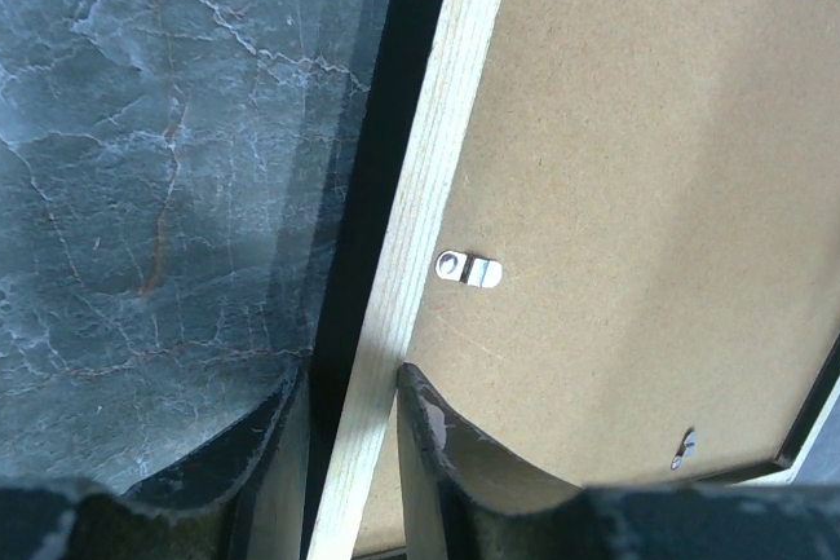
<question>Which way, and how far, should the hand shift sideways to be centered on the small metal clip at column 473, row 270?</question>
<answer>right: 1.3 in</answer>
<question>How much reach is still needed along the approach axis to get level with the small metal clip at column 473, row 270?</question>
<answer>1.0 in</answer>
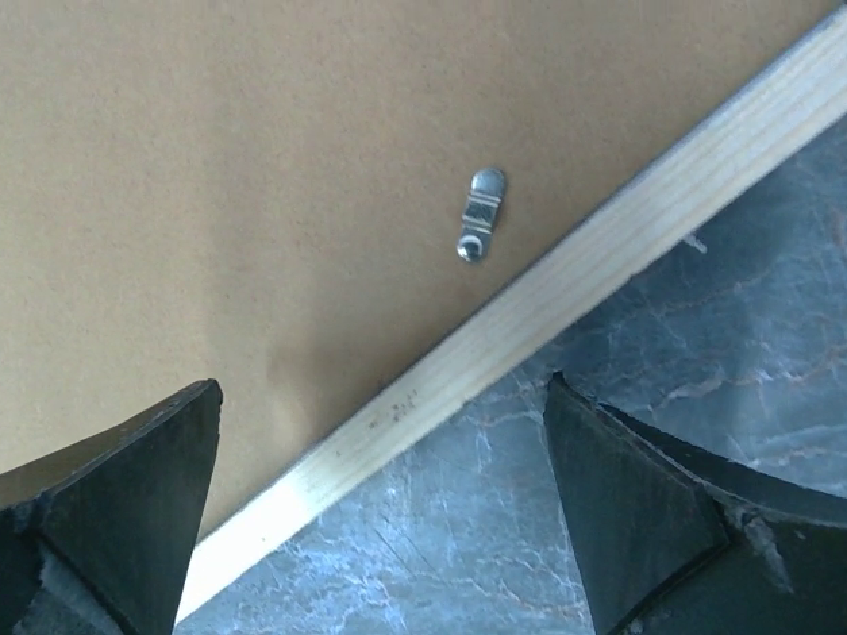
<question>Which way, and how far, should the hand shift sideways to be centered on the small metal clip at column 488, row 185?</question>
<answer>right: 1.1 in</answer>
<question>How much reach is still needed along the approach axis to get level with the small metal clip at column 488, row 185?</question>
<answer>1.5 in</answer>
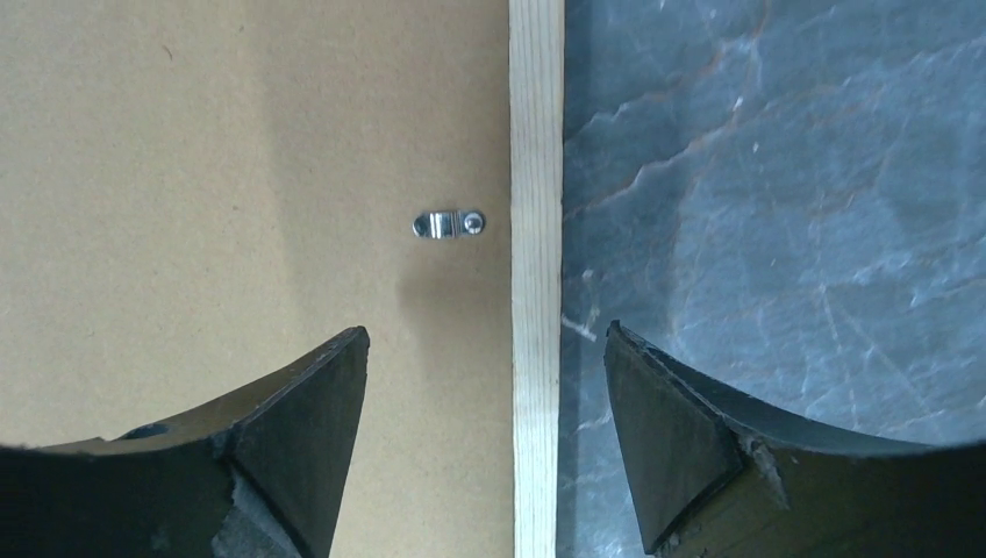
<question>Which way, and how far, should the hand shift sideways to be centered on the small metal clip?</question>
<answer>left: 0.6 in</answer>
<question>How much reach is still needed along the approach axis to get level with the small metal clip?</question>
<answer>1.5 in</answer>
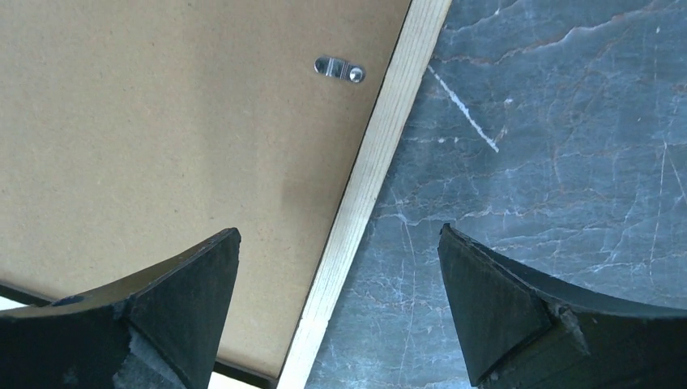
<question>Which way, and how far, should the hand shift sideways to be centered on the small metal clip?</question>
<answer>left: 0.1 in</answer>
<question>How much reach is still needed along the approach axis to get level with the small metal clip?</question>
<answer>2.7 in</answer>
